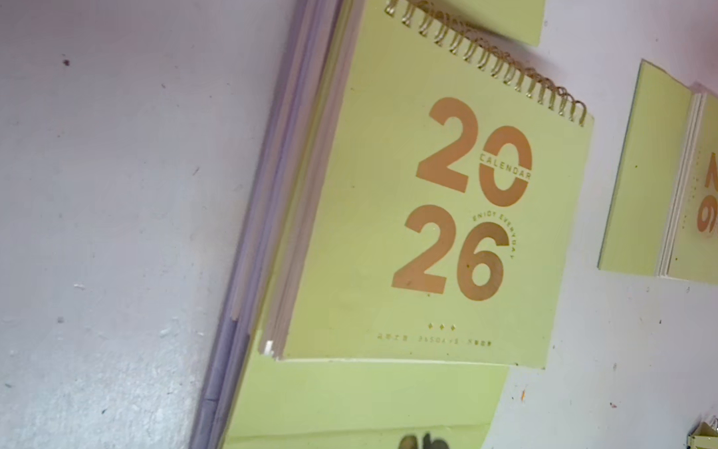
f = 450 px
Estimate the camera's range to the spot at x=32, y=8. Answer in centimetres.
15.6 cm

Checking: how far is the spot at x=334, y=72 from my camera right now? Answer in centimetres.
16.7 cm

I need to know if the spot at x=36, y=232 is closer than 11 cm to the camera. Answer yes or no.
no

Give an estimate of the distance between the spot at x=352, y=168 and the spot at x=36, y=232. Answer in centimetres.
11.0 cm

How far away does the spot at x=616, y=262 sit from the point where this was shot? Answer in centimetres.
33.2 cm

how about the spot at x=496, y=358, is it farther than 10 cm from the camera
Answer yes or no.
yes

